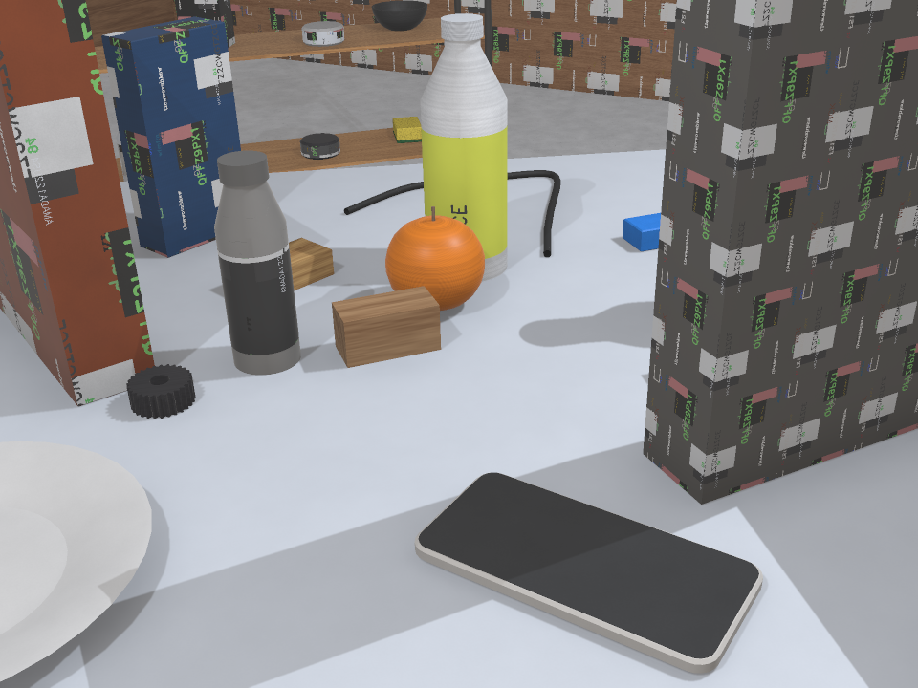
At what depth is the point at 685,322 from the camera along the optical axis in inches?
20.34

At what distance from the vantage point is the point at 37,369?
68.8 cm

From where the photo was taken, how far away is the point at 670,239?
1.678 feet

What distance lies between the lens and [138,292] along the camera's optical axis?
638mm

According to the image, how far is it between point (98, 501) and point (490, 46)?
1.77 m

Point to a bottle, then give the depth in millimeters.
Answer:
[467,139], 738 millimeters

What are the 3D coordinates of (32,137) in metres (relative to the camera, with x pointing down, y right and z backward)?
(-0.114, -0.235, -0.566)

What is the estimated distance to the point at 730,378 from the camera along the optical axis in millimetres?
509

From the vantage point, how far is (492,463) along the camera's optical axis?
58.0 cm

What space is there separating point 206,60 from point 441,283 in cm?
28.4

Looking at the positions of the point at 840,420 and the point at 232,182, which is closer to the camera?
the point at 840,420

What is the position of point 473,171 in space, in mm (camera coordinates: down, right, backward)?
(-126, 11, -750)

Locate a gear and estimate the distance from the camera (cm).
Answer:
(161, 391), 62.7 cm

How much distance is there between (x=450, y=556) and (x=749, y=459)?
0.17 meters

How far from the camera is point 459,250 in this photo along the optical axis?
714 mm

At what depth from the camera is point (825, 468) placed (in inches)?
22.37

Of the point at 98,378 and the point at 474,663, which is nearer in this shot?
the point at 474,663

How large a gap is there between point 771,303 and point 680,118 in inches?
3.94

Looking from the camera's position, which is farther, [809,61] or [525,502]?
[525,502]
